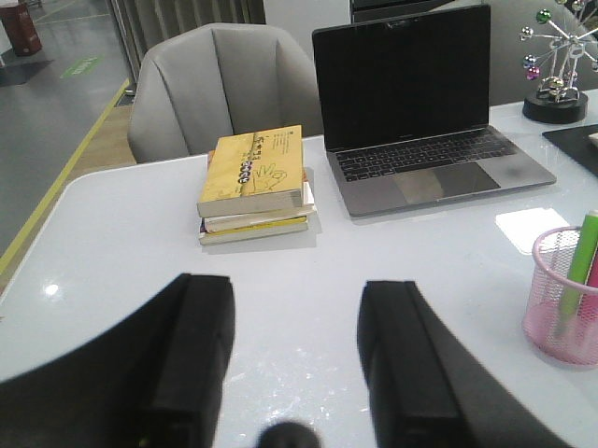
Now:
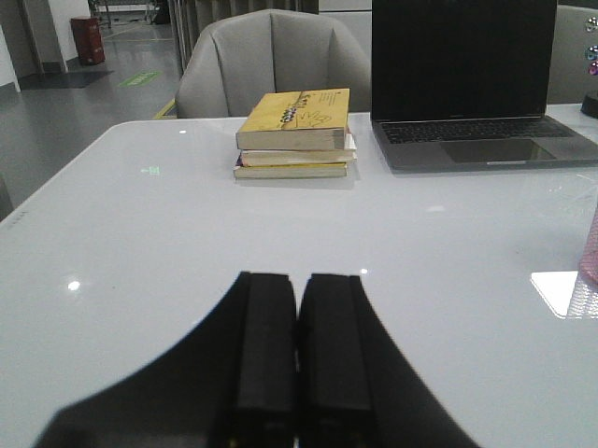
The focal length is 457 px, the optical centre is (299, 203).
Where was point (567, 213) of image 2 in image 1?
[511, 256]
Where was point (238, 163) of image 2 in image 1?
[202, 229]
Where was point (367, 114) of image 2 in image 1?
[321, 138]
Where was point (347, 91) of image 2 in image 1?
[299, 128]
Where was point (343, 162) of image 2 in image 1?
[303, 216]
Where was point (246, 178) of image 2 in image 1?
[212, 244]
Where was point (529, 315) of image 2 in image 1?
hidden
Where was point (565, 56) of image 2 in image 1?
[505, 46]
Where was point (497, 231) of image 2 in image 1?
[450, 286]
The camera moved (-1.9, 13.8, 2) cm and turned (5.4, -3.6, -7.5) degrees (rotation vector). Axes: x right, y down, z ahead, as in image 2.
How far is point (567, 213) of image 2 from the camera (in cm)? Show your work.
In image 1: (511, 256)
Lens distortion: small
Without the rotation = (511, 256) rotated by (-5.4, 3.6, 7.5) degrees = (539, 333)
Parallax in y = 333 - 213 = 120 px
Pixels from centre = 333 - 203 = 130 px
Depth = (focal length * move down - pixels from centre * move ahead) / parallax = (457 * 13.8 - 130 * 2) / 120 = (6306.6 - 260) / 120 = 6046.6 / 120 = 50.4 cm
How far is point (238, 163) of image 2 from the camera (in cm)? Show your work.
In image 1: (202, 229)
Lens distortion: small
Without the rotation = (202, 229) rotated by (-5.4, 3.6, 7.5) degrees = (226, 261)
Parallax in y = 261 - 163 = 98 px
Pixels from centre = 261 - 203 = 58 px
Depth = (focal length * move down - pixels from centre * move ahead) / parallax = (457 * 13.8 - 58 * 2) / 98 = (6306.6 - 116) / 98 = 6190.6 / 98 = 63.2 cm
